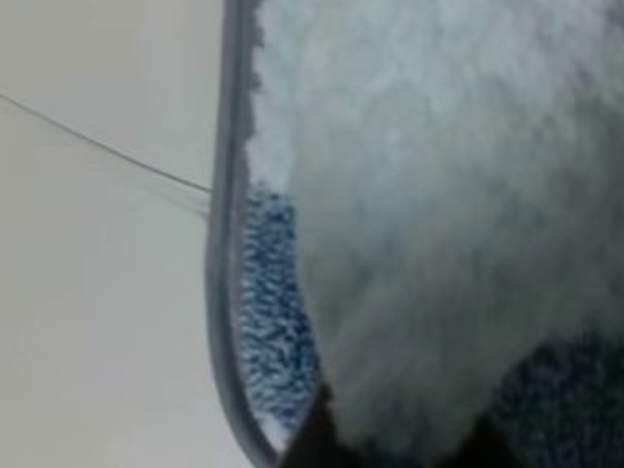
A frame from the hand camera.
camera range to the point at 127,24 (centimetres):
22
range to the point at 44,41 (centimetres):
23
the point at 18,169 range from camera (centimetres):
23
